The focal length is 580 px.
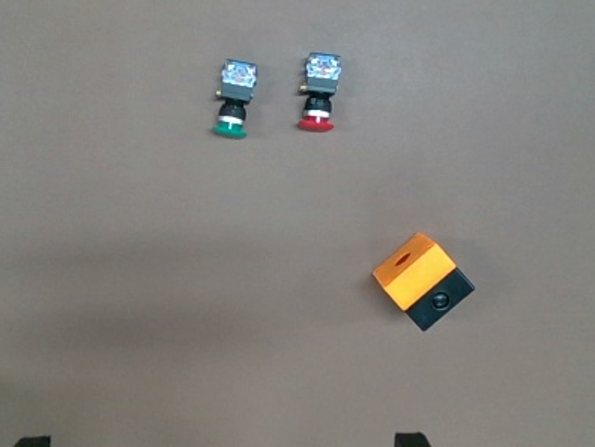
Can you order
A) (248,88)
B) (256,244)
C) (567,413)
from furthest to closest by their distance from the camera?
(567,413) → (256,244) → (248,88)

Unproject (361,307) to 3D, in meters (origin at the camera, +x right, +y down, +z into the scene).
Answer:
(0.074, 0.099, 0.691)

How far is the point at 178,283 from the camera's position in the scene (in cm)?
67.8

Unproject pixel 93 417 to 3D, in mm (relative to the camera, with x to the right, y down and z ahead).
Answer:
(-251, 239, 698)

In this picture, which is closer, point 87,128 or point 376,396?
point 87,128

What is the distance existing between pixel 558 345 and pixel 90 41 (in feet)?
2.120

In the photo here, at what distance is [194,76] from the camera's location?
0.644 m

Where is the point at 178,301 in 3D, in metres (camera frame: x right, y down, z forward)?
(-0.142, 0.093, 0.681)

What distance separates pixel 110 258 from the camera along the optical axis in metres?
0.670

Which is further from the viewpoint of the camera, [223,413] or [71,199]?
[223,413]

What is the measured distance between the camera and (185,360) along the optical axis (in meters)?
0.692

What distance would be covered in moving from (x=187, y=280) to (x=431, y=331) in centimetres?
29.7

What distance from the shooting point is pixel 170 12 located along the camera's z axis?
2.074 feet

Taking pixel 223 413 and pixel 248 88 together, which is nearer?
pixel 248 88

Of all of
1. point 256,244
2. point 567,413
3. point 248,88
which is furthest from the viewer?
point 567,413

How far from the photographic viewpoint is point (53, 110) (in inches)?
25.28

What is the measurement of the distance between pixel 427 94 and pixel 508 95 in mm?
90

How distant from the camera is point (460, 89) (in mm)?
659

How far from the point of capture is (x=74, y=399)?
693 mm

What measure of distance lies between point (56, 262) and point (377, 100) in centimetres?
41.6

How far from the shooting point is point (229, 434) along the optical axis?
709 mm

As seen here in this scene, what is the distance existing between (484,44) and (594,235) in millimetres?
254

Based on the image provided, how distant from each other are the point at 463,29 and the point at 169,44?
32.4 cm
